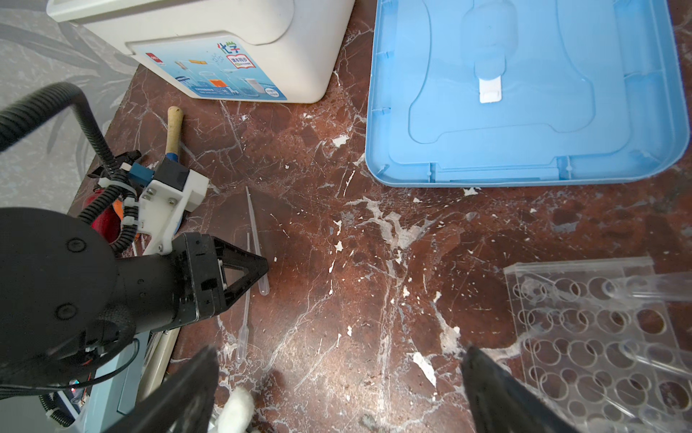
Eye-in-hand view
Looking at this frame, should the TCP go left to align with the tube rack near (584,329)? No.
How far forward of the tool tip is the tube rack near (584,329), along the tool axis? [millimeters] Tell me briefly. Roughly 65 mm ahead of the tips.
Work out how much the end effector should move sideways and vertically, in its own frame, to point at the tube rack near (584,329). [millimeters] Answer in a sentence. It's 189 mm to the right and 65 mm down in the gripper's frame.
